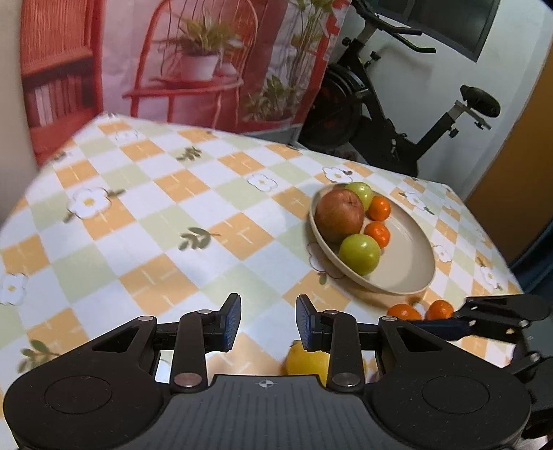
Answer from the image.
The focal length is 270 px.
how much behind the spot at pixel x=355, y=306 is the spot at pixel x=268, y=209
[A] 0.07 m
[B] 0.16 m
[A]

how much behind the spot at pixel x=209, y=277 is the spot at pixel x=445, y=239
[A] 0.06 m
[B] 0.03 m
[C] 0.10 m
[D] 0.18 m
[D]

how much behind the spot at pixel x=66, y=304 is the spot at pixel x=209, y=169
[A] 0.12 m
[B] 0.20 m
[B]

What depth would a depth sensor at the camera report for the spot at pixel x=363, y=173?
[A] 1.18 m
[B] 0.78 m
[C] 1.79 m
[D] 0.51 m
[D]

